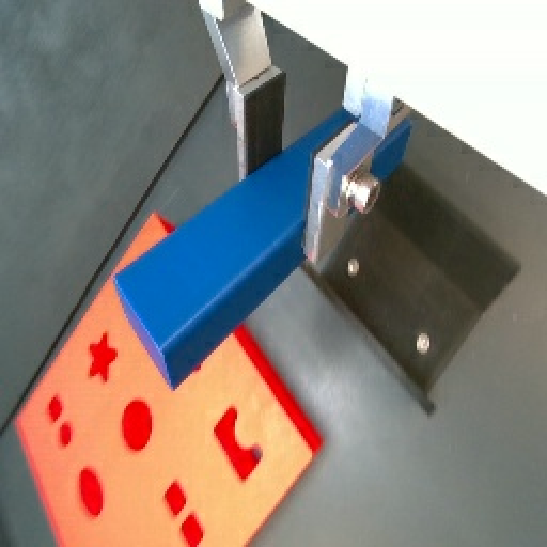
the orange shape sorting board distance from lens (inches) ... 12.3
